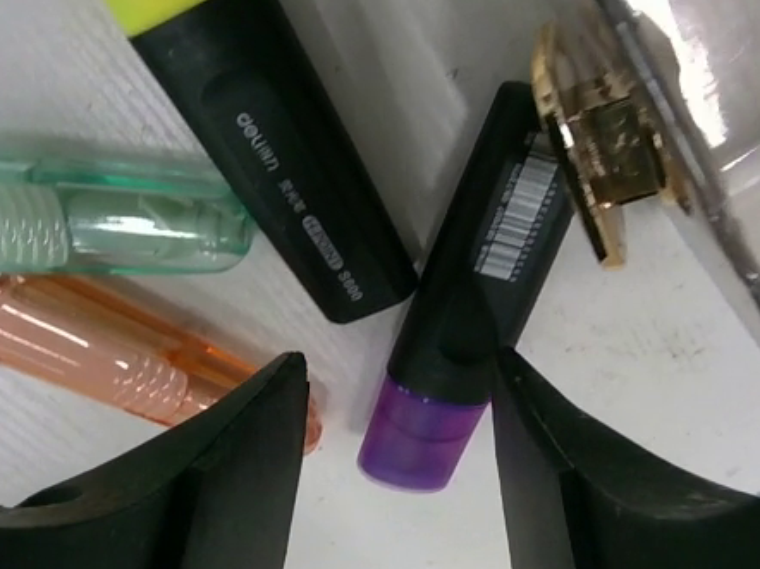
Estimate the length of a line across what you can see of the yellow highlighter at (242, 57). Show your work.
Physical size ≈ 2.5 cm
Edges: (174, 103), (290, 26)
Size in the image = sqrt((290 - 174)^2 + (103 - 26)^2) = 139 px
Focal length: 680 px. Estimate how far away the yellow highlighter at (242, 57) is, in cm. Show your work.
Depth = focal length * physical size / size in the image = 680 * 2.5 / 139 = 12.2 cm
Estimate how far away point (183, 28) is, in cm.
11.5
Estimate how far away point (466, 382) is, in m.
0.16
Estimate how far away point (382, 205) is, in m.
0.14
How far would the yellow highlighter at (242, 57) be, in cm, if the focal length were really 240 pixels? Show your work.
Depth = focal length * physical size / size in the image = 240 * 2.5 / 139 = 4.3 cm
